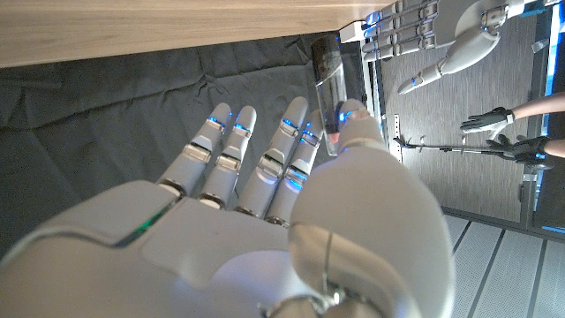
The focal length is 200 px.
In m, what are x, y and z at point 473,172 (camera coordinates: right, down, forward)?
(1.600, 0.067, 1.605)

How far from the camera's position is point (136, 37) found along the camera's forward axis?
0.37 metres

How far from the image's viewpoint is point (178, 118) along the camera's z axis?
56.6cm

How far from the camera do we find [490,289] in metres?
1.28

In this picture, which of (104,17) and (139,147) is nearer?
(104,17)

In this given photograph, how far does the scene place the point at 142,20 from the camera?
324 millimetres

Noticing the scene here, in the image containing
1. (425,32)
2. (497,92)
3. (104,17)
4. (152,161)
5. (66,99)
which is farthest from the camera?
(497,92)

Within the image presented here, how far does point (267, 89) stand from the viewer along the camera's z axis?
28.23 inches

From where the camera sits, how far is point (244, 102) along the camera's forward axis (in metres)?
0.68

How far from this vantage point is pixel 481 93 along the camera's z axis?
55.75 inches

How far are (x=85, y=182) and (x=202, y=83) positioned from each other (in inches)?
14.85

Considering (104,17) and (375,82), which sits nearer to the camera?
(104,17)

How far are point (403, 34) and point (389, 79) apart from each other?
171.4 cm

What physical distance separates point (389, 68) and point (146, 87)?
1939 millimetres

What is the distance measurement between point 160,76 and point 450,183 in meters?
2.25

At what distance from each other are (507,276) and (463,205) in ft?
1.83

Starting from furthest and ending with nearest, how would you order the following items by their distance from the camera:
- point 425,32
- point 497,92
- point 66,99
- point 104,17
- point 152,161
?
point 497,92, point 152,161, point 66,99, point 425,32, point 104,17

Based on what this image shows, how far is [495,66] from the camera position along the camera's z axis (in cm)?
132.6

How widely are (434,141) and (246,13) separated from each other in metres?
1.96

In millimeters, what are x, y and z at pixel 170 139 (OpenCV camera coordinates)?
(-312, -66, 566)

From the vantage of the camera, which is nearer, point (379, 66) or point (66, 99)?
point (66, 99)

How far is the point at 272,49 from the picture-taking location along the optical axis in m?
0.70

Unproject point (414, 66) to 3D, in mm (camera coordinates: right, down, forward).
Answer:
(1131, -747, 1630)
